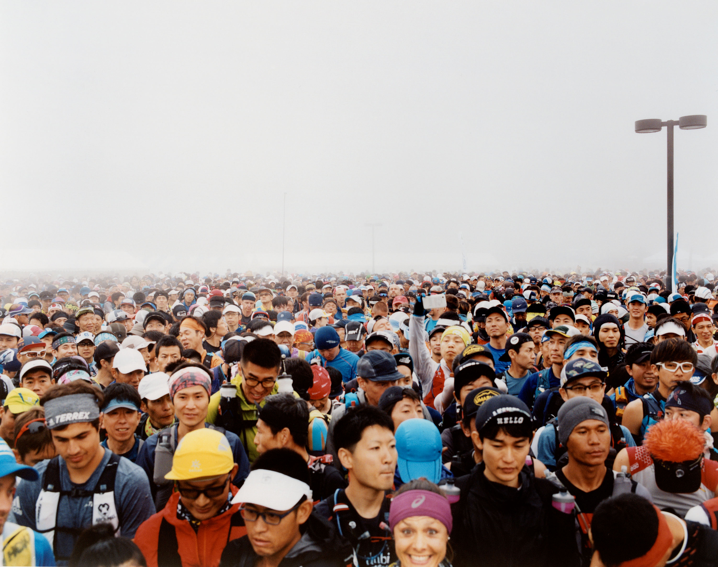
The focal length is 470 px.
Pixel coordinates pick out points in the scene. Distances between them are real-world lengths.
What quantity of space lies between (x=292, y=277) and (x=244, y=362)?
35954 mm

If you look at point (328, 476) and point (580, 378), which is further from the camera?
point (580, 378)

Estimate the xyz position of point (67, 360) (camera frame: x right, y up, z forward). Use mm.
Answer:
(-3212, -851, 5180)

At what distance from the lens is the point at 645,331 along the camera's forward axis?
7.82 m

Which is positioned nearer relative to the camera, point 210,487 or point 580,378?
point 210,487

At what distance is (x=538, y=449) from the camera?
3.34m

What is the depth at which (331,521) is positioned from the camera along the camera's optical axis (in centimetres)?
251

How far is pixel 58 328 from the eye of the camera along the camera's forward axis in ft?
27.1

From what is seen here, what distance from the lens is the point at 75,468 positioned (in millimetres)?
2807

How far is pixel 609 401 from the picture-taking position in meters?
3.99

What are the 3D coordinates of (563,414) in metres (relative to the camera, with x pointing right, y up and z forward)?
(1.32, -0.84, 3.03)

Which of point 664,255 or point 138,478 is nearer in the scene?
point 138,478

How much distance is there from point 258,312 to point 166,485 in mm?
6711

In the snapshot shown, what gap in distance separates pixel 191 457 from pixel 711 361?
5.09 m

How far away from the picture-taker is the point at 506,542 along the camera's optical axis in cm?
243

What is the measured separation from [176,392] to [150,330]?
3497 mm

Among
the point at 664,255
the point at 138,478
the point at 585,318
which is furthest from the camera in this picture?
the point at 664,255

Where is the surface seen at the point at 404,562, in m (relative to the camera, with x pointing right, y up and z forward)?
(0.21, -1.26, 2.13)

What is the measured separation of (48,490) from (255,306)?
932 cm

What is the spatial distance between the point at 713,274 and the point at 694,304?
28.5 m

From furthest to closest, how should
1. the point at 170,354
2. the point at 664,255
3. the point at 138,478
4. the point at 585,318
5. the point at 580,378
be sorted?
the point at 664,255, the point at 585,318, the point at 170,354, the point at 580,378, the point at 138,478

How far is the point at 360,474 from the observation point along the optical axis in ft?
8.62

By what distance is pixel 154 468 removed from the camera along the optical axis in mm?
3172
